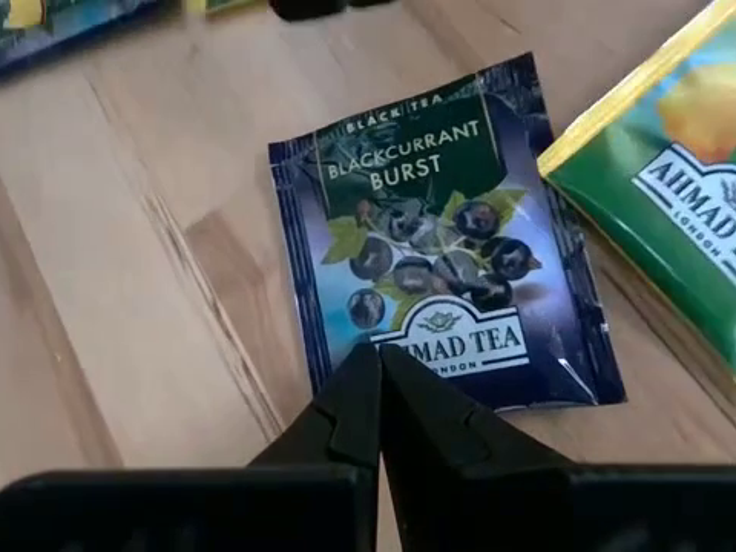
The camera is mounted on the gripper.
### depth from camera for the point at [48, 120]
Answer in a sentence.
The range from the camera to the point at [48, 120] is 144 mm.

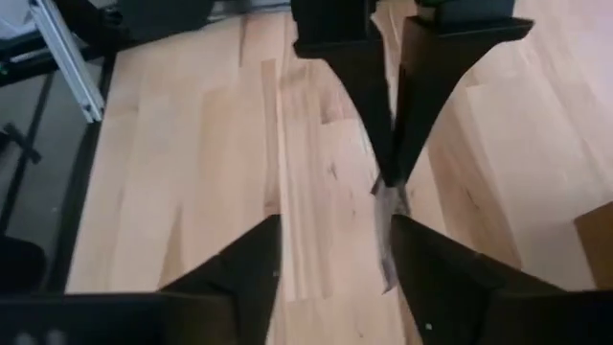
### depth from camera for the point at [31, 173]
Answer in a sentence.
The range from the camera to the point at [31, 173] is 379 mm.

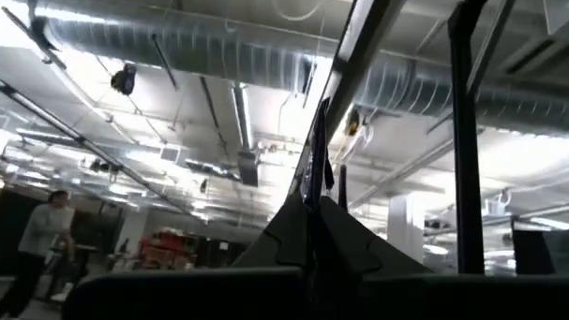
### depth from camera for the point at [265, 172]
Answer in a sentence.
The range from the camera to the point at [265, 172] is 4874 mm.

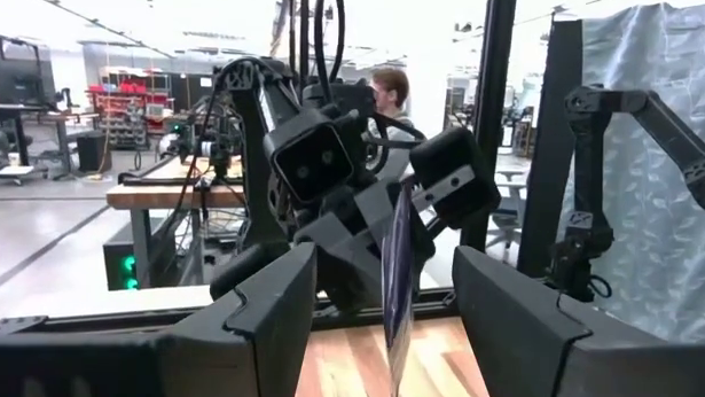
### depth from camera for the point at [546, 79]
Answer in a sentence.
The range from the camera to the point at [546, 79] is 2139 mm.

